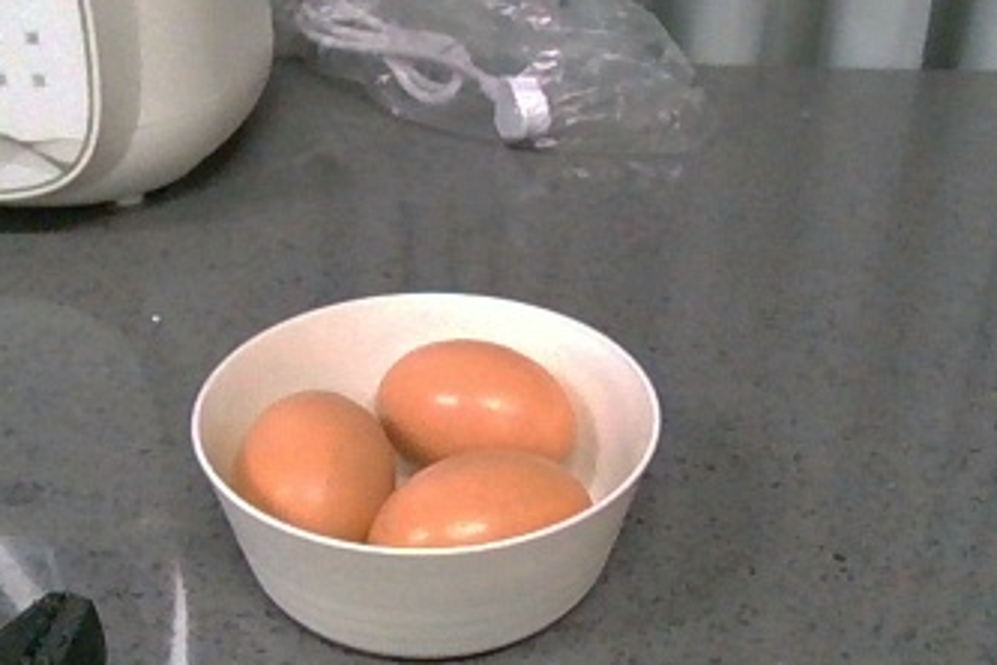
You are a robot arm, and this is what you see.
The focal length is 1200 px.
### Does the white bowl at (486, 597) measure wider than 20 centimetres across? True or false?
False

### depth of the egg at (480, 495)
27.5 centimetres.

### how long is the egg at (480, 495) actually, not in the image
I'd put the egg at (480, 495) at 4.9 centimetres.

### what is distance of the white bowl at (486, 597) to the camera
Around 26.9 centimetres.

